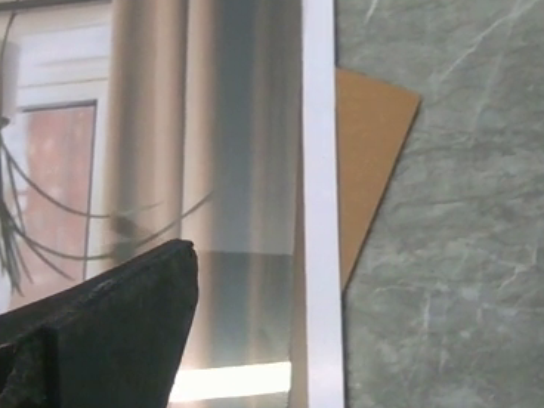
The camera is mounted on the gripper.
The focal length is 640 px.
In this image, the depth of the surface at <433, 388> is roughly 11.4 inches.
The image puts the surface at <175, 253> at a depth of 5.7 inches.
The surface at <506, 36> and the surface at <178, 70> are 6.9 inches apart.
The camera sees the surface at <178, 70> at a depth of 14.2 inches.
